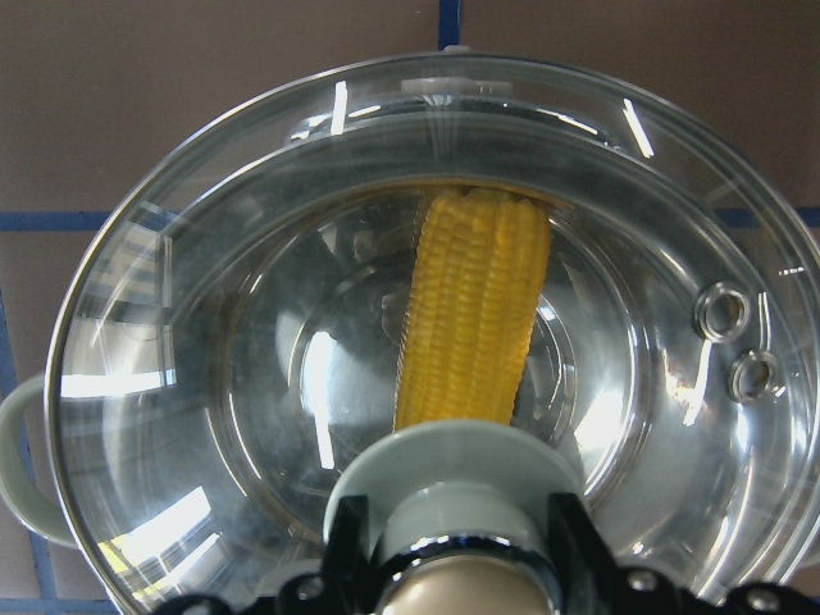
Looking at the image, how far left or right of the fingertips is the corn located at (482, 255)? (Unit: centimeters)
Something like 1.2 cm to the right.
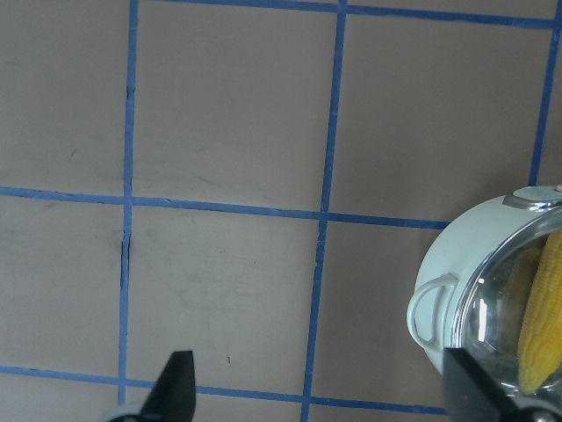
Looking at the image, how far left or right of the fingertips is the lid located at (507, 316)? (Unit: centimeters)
Something like 24.5 cm to the right.
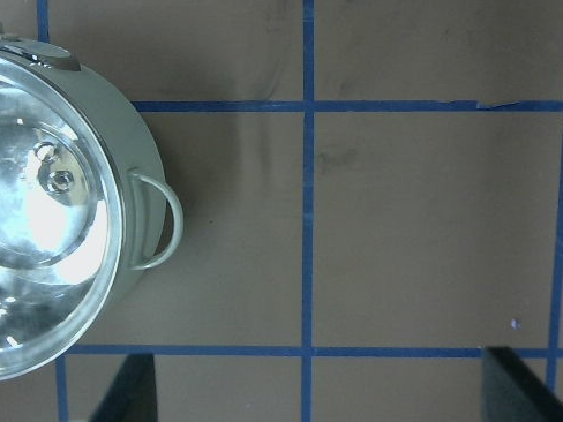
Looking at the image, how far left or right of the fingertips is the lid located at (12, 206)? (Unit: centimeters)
Something like 23.9 cm to the left.
